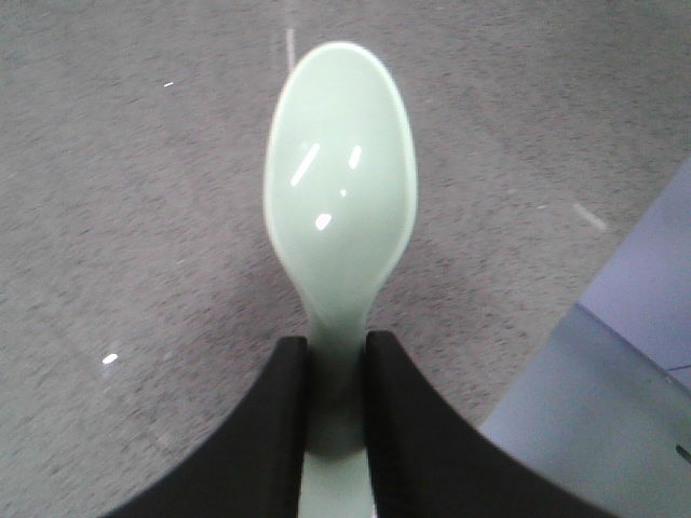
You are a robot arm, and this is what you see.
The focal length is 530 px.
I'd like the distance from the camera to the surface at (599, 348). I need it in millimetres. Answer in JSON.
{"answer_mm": 1222}
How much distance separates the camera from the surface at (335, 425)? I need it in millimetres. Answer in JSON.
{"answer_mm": 112}
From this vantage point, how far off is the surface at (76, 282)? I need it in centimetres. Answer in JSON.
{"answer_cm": 40.1}
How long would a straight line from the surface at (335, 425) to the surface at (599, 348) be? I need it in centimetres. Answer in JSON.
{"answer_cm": 128.1}
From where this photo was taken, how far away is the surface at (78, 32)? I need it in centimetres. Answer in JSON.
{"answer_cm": 49.3}
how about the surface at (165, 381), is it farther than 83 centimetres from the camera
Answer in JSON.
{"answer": false}
